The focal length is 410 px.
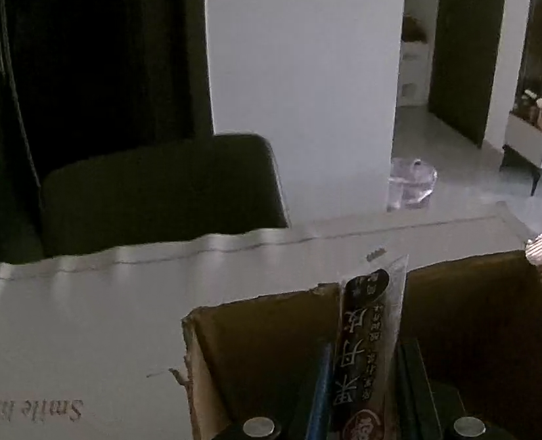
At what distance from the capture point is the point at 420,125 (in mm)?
2912

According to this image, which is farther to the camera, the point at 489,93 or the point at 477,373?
the point at 489,93

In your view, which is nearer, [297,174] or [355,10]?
[355,10]

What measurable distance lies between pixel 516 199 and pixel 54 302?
219.2 cm

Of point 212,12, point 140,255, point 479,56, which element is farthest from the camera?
point 479,56

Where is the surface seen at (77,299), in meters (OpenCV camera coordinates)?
(-0.246, 0.092, 0.457)

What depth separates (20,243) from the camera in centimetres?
150.4

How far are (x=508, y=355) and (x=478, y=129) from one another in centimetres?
268.6

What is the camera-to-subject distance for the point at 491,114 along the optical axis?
2.314 m

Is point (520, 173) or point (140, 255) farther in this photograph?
point (520, 173)

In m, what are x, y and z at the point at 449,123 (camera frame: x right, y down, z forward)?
(1.375, -0.794, 2.919)

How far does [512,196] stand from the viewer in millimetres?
1956

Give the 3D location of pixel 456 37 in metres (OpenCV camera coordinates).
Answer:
(1.324, -1.424, 2.614)

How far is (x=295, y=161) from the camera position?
1337 mm

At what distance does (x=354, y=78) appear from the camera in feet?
3.950

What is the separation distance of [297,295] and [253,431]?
0.136 meters

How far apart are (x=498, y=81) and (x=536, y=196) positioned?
802mm

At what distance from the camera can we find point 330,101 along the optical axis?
4.071 feet

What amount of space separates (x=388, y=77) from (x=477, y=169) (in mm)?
1385

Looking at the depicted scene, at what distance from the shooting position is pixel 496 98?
2.215m

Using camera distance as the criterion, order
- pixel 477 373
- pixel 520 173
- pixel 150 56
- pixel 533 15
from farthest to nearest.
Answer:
1. pixel 520 173
2. pixel 533 15
3. pixel 150 56
4. pixel 477 373

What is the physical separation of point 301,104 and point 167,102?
17.93 inches

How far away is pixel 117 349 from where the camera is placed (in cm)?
38.9
